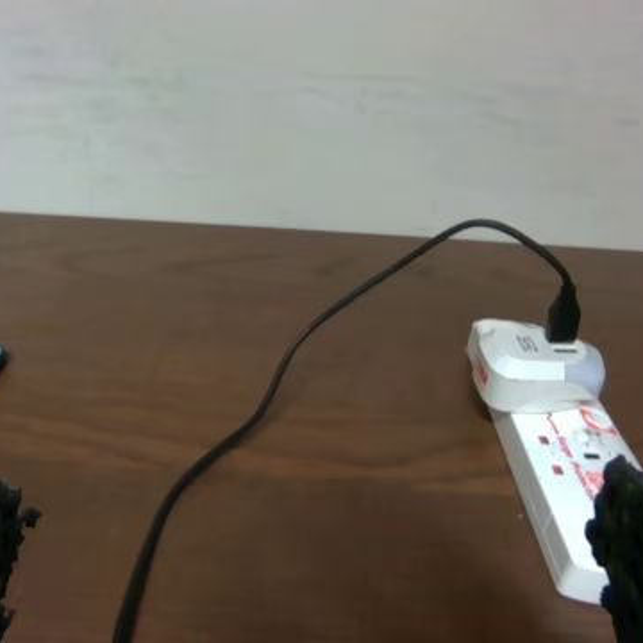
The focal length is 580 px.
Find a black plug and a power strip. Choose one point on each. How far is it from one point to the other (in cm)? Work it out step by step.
Black plug: at (565, 315), depth ≈ 34.7 cm
Power strip: at (559, 438), depth ≈ 31.6 cm
Offset across the image ≈ 7.0 cm
Depth offset = 34.7 - 31.6 = 3.1 cm
Straight-line distance = sqrt(offset across the image^2 + depth offset^2) = sqrt(7.0^2 + 3.1^2) = 7.7 cm
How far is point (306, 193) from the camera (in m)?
0.602
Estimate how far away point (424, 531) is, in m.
0.292
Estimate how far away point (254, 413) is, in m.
0.364
